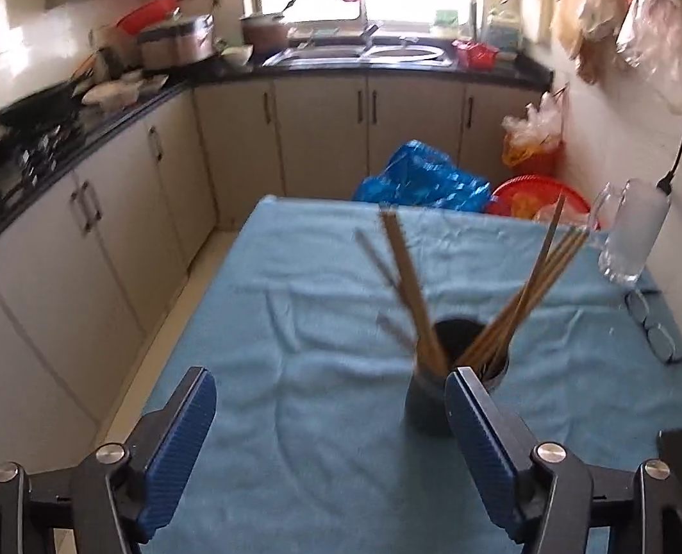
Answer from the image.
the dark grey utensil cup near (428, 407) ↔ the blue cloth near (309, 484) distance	5 in
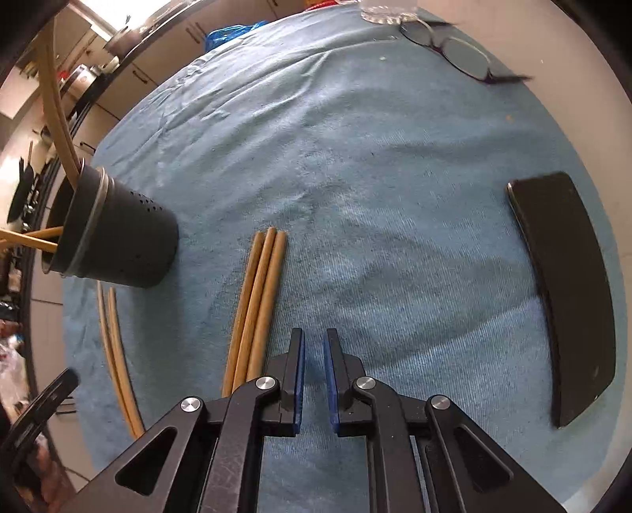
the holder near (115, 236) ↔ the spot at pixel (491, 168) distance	10 in
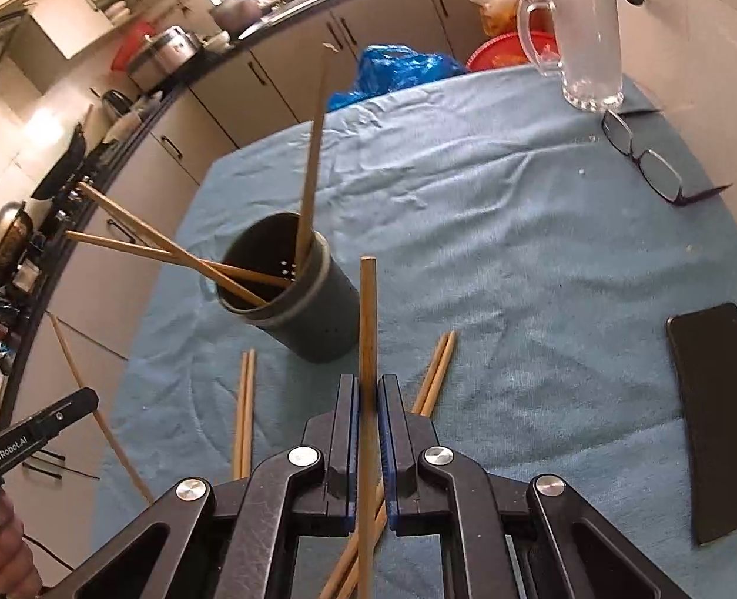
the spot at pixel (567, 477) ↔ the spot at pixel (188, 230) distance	22 in
